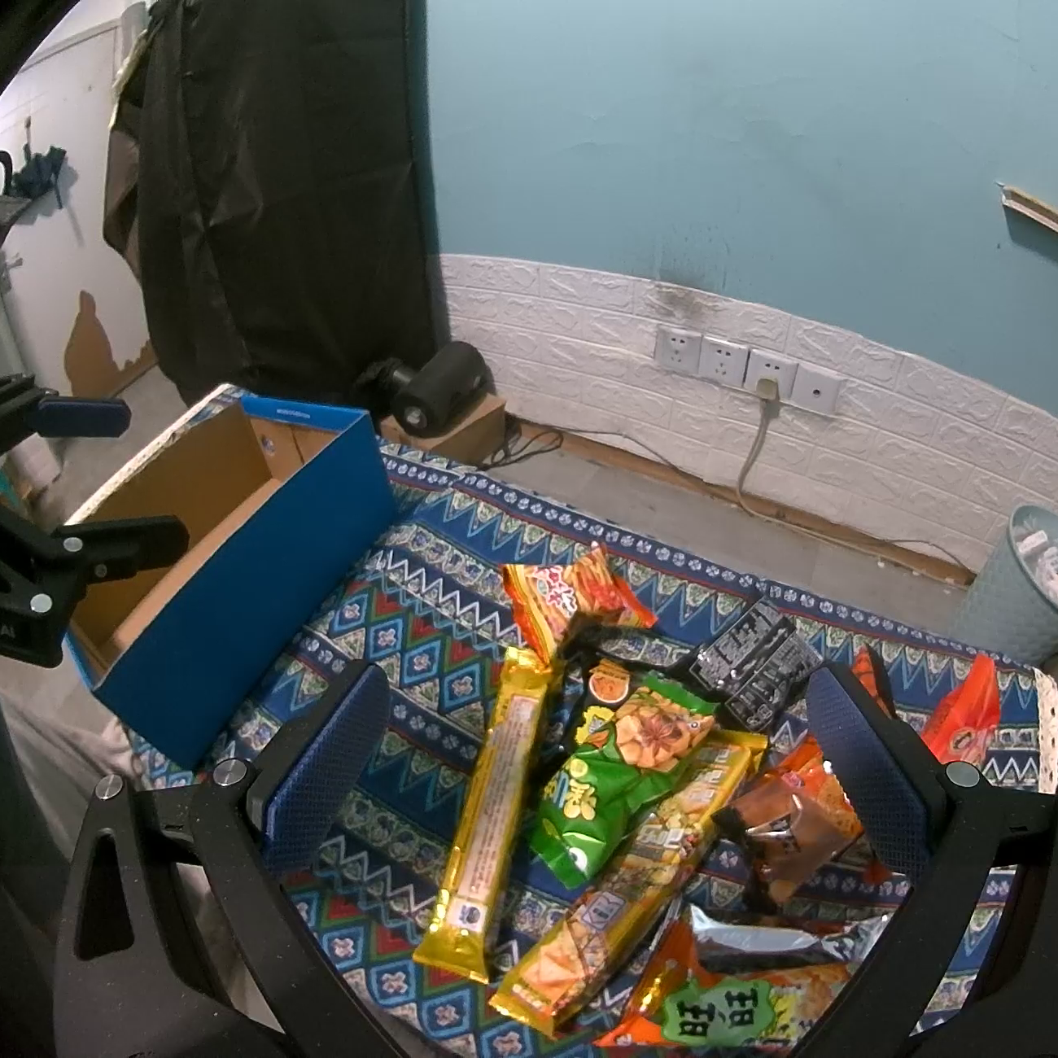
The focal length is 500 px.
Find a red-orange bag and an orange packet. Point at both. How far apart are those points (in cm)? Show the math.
Red-orange bag: at (968, 717), depth ~ 24.4 cm
Orange packet: at (574, 599), depth ~ 33.0 cm
Offset across the image ~ 26.8 cm
Depth offset = 33.0 - 24.4 = 8.6 cm
Straight-line distance = sqrt(offset across the image**2 + depth offset**2) = sqrt(26.8**2 + 8.6**2) = 28.1 cm
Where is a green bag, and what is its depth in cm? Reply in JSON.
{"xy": [622, 782], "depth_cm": 24.0}
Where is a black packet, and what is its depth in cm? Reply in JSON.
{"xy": [753, 664], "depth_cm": 31.7}
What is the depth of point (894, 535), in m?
0.87
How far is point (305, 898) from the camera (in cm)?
20.2
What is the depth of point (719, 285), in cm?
73.9
